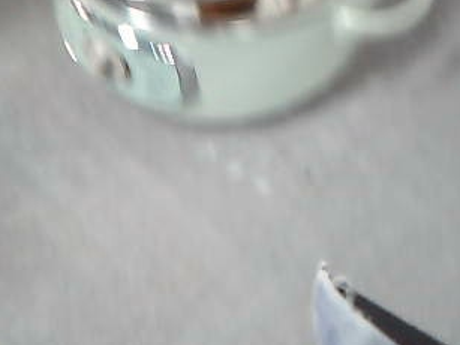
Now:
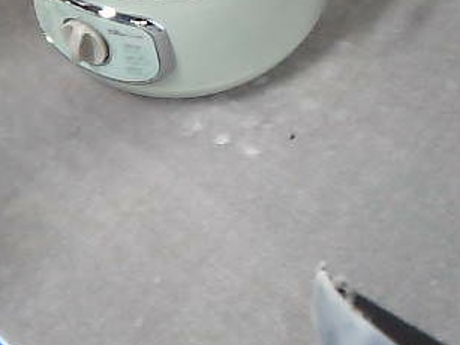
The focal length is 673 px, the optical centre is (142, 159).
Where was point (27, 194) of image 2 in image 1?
[28, 204]
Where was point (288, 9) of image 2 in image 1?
[322, 48]
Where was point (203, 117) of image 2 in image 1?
[217, 144]
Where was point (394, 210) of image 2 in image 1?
[405, 268]
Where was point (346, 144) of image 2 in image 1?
[364, 190]
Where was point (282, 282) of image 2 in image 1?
[280, 331]
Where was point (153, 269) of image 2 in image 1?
[150, 300]
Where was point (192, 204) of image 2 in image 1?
[197, 236]
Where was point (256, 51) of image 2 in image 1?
[283, 86]
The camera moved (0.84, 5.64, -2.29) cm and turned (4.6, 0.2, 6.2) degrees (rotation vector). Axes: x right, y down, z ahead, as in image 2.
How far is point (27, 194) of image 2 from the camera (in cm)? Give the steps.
Same point in image 1: (28, 204)
Lens distortion: small
Without the rotation = (28, 204) rotated by (-4.6, -0.2, -6.2) degrees = (33, 271)
Disparity in y = 271 - 194 = 77 px
Pixels from centre = 271 - 159 = 112 px
Depth = (focal length · move down - pixels from centre · move ahead) / disparity = (673 · 5.64 - 112 · (-2.29)) / 77 = (3795.72 - (-256.48)) / 77 = 4052.2 / 77 = 52.6 cm
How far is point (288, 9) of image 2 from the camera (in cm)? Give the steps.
Same point in image 1: (322, 48)
Lens distortion: small
Without the rotation = (322, 48) rotated by (-4.6, -0.2, -6.2) degrees = (308, 85)
Disparity in y = 85 - 9 = 76 px
Pixels from centre = 85 - 159 = -74 px
Depth = (focal length · move down - pixels from centre · move ahead) / disparity = (673 · 5.64 - (-74) · (-2.29)) / 76 = (3795.72 - 169.46) / 76 = 3626.26 / 76 = 47.7 cm
